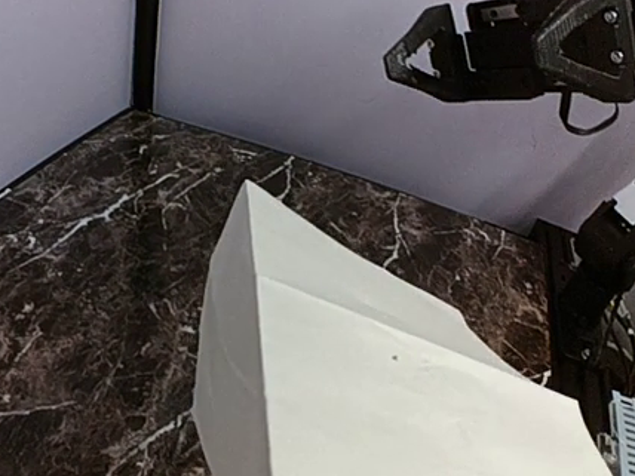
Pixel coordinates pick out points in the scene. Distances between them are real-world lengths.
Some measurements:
Prompt: Kindly provide the distance between the point at <475, 20> and the point at <159, 6>.
Response: around 66.6cm

Prompt: distance from camera to the point at <18, 260>?
Response: around 48.8cm

Prompt: Quick one: depth of the point at <126, 14>?
Response: around 75.0cm

Prompt: Checking: how far is the point at <607, 235> from my camera right now?
Response: around 52.6cm

Prompt: how far apart the point at <551, 6> and the point at <126, 14>
Response: around 71.6cm

Prompt: Which is nearer to the camera, would you say: the point at <159, 6> or the point at <551, 6>?
Response: the point at <551, 6>

Prompt: From the viewpoint of this shot, is the point at <475, 20> under 24cm away? (yes/no)
Response: no

Prompt: Looking at this photo, what's the depth of the point at <500, 132>?
Response: around 74.5cm

